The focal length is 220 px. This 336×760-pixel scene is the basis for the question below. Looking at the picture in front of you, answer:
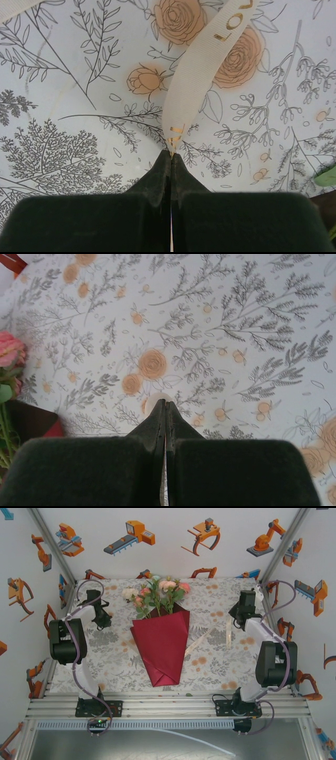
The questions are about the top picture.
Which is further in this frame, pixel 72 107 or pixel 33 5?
pixel 72 107

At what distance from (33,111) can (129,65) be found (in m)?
0.061

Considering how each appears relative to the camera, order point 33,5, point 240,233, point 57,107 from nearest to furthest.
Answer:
1. point 240,233
2. point 33,5
3. point 57,107

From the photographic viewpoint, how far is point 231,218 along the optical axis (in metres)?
0.031

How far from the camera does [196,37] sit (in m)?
0.124

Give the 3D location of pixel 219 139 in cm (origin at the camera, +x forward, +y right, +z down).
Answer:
(16.2, 3.8, 1.0)

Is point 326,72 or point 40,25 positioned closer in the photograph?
point 40,25

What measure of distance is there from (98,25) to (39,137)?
0.243 feet

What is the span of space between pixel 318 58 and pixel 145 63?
119 mm

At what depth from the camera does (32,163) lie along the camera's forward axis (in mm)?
139

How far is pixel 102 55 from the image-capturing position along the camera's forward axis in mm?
120

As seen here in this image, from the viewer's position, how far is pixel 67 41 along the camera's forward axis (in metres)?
0.113

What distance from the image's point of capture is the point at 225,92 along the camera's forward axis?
145 millimetres

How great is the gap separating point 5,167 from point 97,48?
0.096 meters

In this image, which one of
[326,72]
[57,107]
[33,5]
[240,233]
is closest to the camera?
[240,233]

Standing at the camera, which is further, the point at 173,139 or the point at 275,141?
the point at 275,141

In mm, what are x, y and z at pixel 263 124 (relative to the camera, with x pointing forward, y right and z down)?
(164, 72, -1)

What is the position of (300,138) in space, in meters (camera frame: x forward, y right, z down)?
(0.179, 0.109, 0.010)

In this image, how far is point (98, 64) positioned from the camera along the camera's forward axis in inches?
4.76

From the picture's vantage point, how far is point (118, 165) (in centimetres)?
15.3

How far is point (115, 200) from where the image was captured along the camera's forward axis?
3.3 cm

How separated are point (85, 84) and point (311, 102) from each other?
16.0 cm

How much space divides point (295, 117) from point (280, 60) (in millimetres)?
51
